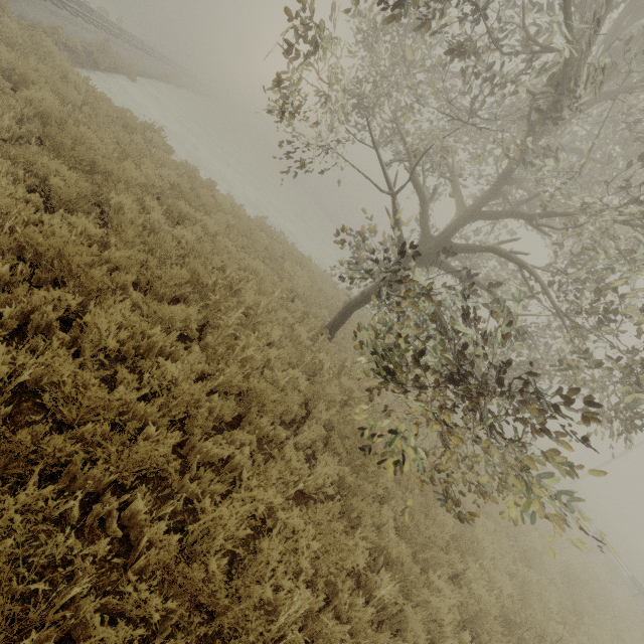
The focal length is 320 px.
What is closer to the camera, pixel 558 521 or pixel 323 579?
pixel 558 521

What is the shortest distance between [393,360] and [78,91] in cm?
1159

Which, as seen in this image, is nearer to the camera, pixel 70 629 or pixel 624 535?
pixel 70 629

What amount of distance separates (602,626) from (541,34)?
15.2m

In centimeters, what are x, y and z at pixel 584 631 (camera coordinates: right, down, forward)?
(668, 789, 821)

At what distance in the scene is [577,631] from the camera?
762 centimetres

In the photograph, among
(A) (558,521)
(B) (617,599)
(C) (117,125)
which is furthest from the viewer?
(B) (617,599)

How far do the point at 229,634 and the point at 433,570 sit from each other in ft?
14.0

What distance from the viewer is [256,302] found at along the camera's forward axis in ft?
25.0

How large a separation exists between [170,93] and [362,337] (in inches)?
1143

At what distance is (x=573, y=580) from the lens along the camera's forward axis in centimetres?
987

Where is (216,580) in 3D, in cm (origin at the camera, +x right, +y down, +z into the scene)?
(-94, 230, 287)

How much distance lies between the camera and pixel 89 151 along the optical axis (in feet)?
22.6

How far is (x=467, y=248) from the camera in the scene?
7.70 meters

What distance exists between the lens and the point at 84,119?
323 inches

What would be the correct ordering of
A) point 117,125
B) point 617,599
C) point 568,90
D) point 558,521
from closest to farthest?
point 558,521
point 568,90
point 117,125
point 617,599

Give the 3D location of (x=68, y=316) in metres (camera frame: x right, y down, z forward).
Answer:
(-3.22, -0.07, 4.10)

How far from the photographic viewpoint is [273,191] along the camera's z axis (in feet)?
104

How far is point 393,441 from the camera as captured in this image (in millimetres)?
3963

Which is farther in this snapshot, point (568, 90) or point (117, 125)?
point (117, 125)

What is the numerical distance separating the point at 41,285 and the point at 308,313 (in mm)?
7080
